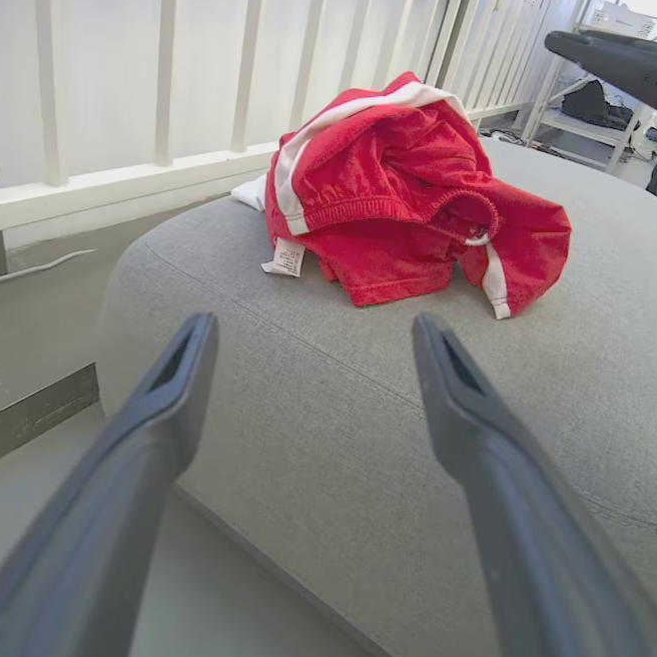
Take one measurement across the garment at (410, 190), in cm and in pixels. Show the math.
Physical size ≈ 22.7 cm
Edges: (268, 179), (554, 203)
Apparent size = √((554 - 268)² + (203 - 179)²) = 287 px
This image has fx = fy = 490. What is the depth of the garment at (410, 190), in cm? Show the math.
Depth = focal length · physical size / apparent size = 490 · 22.7 / 287 = 38.8 cm
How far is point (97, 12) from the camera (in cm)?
84.0
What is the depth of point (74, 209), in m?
0.683
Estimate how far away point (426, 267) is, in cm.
40.5
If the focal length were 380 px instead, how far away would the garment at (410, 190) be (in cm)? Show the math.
Depth = focal length · physical size / apparent size = 380 · 22.7 / 287 = 30.1 cm
